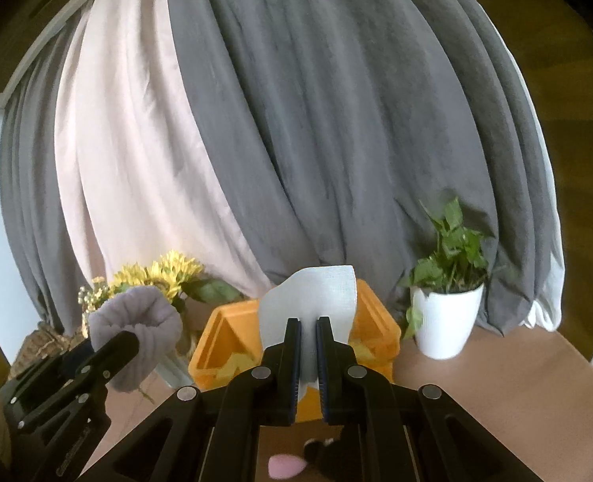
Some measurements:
Give the pixel coordinates of a grey cloth.
Answer:
(x=154, y=341)
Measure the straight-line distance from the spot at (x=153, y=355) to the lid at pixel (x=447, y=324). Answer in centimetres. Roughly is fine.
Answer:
No lid in this image
Along the viewing direction, how far away is the pink-and-black plush toy, in centimetres? Roughly is fine.
Answer:
22
Report the depth value at the orange basket at pixel (x=377, y=324). Answer in centimetres. Roughly is fine.
Answer:
32
Could you check which is nearer to the camera, the white potted plant or the spot at (x=274, y=233)?
Answer:
white potted plant
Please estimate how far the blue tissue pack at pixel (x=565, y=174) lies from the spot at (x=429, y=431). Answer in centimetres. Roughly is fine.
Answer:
No blue tissue pack in this image
